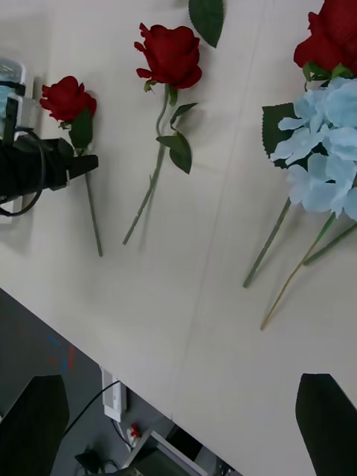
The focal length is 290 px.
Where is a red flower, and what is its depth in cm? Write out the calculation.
Position in the image: (176, 58)
Endpoints: (145, 55), (198, 58)
Span in the image = √((198 − 145)² + (58 − 55)²) = 53 px
True span ≈ 6.9 cm
Distance from the camera = focal length × true span ÷ span in the image = 290 × 6.9 ÷ 53 = 37.8 cm
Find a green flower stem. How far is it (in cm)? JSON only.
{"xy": [160, 158], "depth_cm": 44.0}
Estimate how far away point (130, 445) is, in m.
1.53
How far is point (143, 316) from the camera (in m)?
0.48
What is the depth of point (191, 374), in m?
0.44
